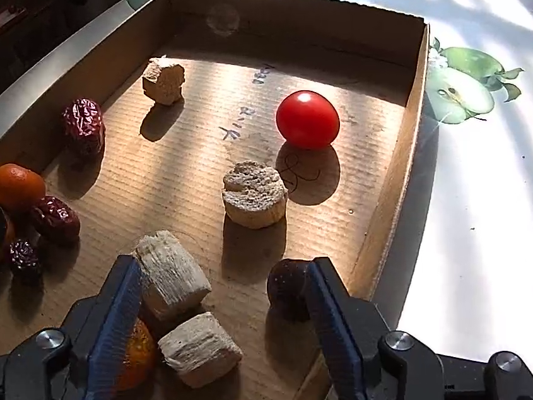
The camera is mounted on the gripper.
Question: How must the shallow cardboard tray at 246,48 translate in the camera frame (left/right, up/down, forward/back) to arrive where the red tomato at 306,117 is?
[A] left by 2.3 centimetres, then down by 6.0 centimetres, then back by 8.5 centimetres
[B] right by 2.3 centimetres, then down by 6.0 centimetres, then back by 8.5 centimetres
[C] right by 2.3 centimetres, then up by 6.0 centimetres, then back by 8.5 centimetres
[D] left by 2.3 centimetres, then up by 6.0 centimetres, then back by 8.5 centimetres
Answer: B

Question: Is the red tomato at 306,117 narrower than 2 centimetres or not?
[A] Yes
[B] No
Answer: B

